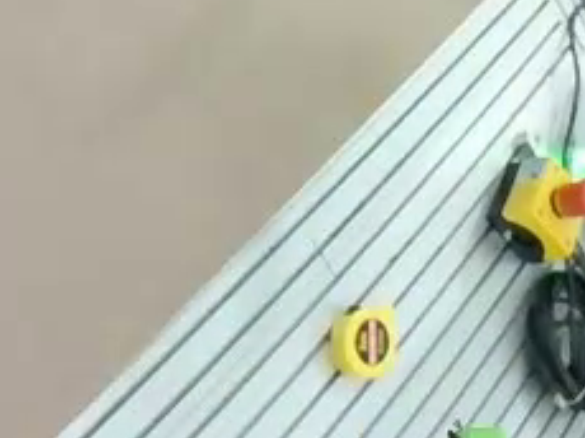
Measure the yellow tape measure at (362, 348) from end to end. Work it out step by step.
Real size ≈ 5.8 cm
Endpoints: (362, 306), (362, 378)
Size in the image = 378 - 306 = 72 px
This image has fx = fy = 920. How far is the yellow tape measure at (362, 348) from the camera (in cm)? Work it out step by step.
Depth = focal length · real size / size in the image = 920 · 5.8 / 72 = 74.1 cm
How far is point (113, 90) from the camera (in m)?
0.507
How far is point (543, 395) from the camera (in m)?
0.902
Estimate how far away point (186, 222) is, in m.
0.524
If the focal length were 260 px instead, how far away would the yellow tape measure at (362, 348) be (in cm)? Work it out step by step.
Depth = focal length · real size / size in the image = 260 · 5.8 / 72 = 20.9 cm
